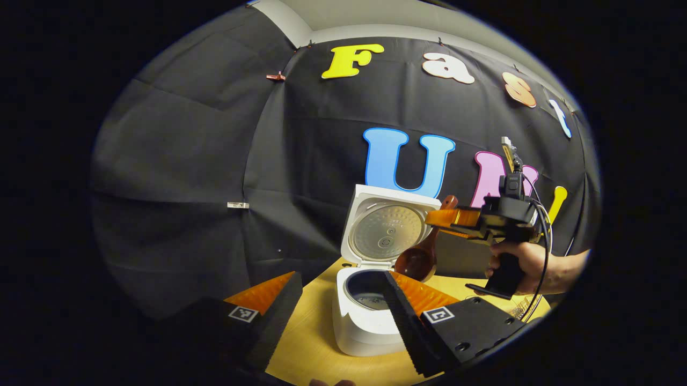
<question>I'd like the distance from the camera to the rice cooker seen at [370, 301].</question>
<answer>42.2 cm.</answer>
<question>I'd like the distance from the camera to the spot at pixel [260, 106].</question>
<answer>60.0 cm.</answer>
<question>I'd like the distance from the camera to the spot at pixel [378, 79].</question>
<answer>55.7 cm.</answer>
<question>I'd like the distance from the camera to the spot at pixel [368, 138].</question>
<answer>60.4 cm.</answer>
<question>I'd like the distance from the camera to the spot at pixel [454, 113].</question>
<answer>47.6 cm.</answer>
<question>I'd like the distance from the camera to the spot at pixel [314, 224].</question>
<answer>77.7 cm.</answer>
